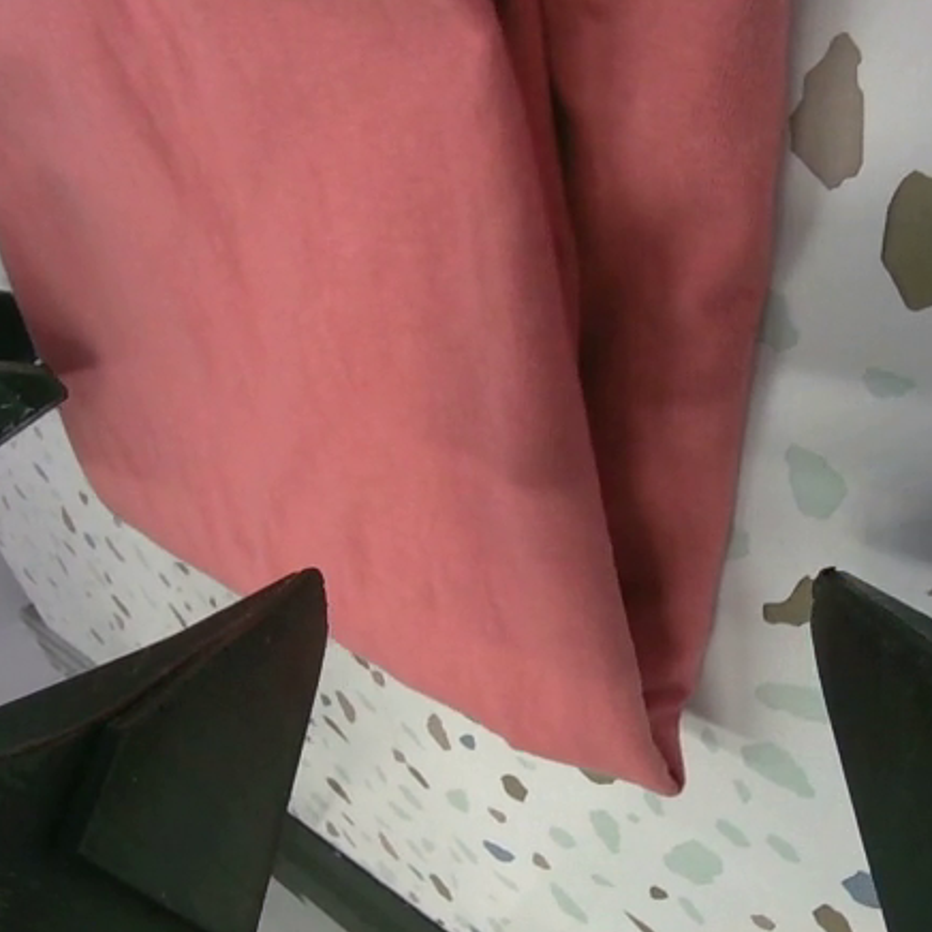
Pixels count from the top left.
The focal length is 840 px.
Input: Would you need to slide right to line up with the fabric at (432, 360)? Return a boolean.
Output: false
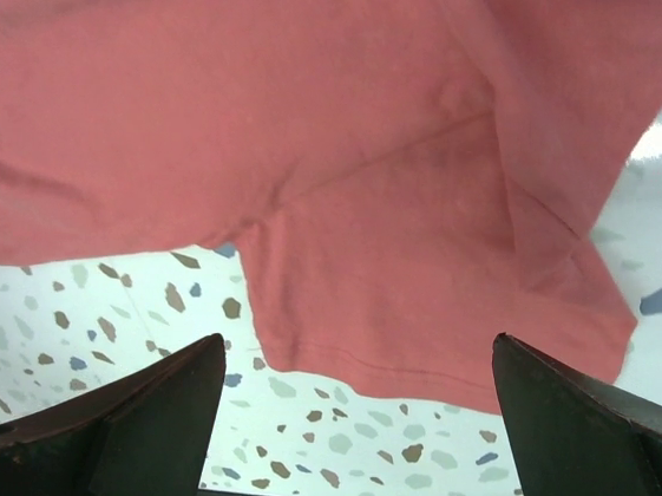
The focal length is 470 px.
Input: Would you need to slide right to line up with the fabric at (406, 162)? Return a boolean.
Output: true
